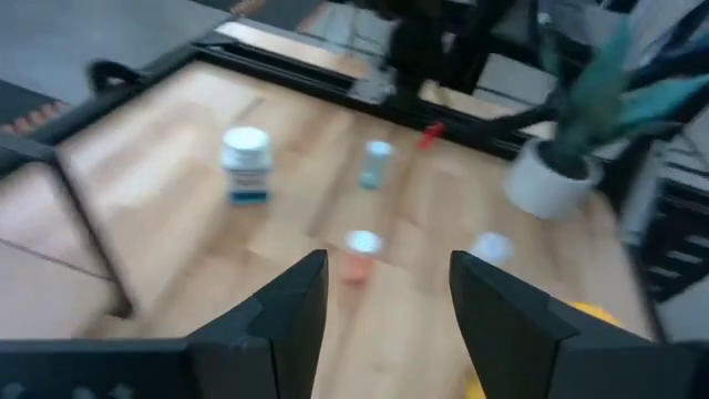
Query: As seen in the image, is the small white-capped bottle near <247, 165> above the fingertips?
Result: Yes.
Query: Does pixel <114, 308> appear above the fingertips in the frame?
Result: No.
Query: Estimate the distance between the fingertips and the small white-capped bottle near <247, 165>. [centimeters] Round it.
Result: I'd put it at 30 centimeters.
